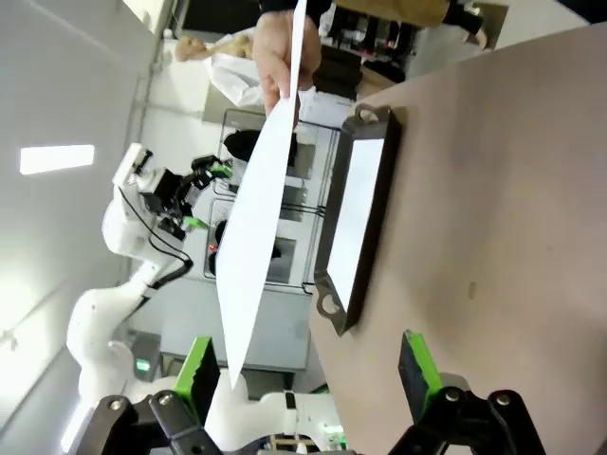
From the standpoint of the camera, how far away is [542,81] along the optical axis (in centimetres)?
21.5

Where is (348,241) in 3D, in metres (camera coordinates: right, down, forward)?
(0.086, 0.008, 0.675)

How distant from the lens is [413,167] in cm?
44.6

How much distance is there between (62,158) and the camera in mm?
2349

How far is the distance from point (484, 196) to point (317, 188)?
4.54 m

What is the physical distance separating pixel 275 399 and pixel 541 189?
30.77 inches

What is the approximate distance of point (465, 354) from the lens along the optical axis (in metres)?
0.28

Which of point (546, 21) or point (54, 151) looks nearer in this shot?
point (546, 21)

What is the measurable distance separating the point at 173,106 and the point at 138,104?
0.49 meters

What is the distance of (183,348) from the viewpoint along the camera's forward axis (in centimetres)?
484.4

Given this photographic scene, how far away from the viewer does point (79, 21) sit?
1.90 metres

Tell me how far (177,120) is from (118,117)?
3.284 feet

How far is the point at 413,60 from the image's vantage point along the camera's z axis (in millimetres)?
2452

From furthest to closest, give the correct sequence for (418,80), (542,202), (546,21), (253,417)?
(546,21)
(253,417)
(418,80)
(542,202)

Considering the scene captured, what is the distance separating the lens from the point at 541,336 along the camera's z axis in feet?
0.65

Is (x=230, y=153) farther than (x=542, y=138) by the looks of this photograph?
Yes

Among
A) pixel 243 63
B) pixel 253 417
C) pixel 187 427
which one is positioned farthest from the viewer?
pixel 243 63

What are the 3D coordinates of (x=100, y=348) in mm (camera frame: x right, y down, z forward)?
(-495, 268, 691)

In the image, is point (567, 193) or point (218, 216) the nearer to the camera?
point (567, 193)

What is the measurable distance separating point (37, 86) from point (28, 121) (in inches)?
10.17

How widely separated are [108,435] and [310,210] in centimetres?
482.3

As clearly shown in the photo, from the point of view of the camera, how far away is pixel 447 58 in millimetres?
1906

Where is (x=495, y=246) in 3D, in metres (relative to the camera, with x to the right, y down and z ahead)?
(0.166, 0.008, 0.267)
